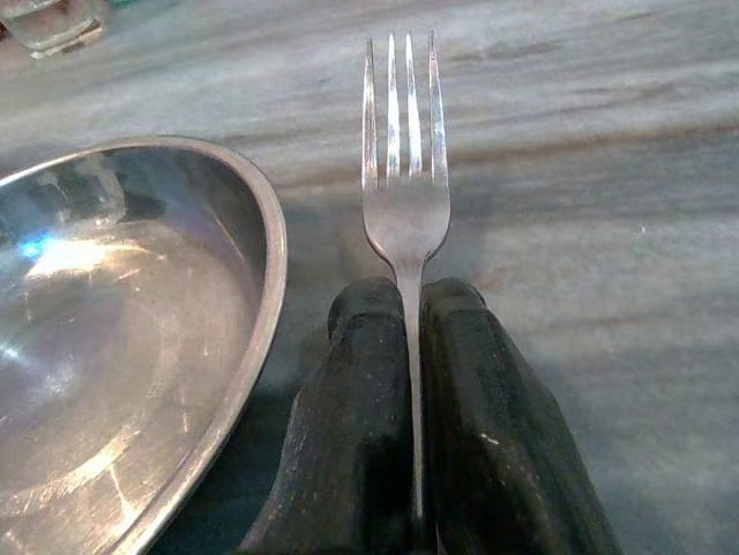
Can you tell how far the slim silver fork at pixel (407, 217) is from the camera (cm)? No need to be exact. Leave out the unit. 13
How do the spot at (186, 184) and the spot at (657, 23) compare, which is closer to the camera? spot at (186, 184)
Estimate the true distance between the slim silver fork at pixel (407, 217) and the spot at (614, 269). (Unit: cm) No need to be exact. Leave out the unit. 5
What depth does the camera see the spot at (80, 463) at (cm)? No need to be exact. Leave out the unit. 11
